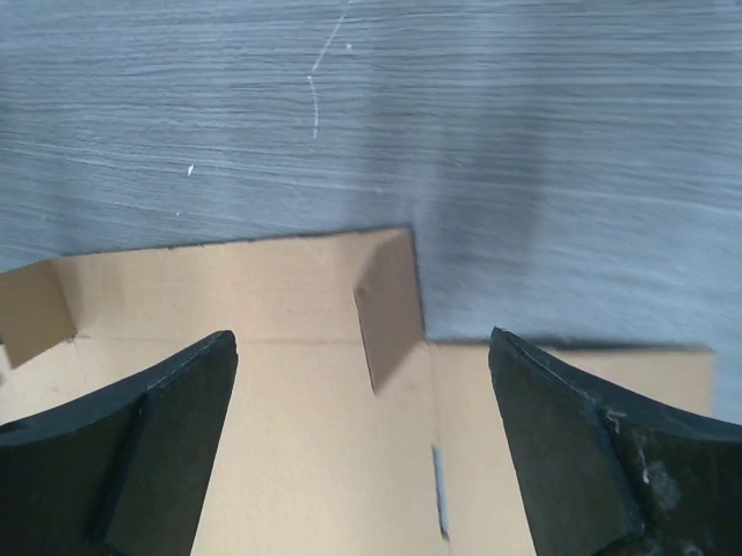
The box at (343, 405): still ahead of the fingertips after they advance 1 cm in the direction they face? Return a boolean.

true

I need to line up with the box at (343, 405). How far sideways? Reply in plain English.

Something like 1 cm to the left.

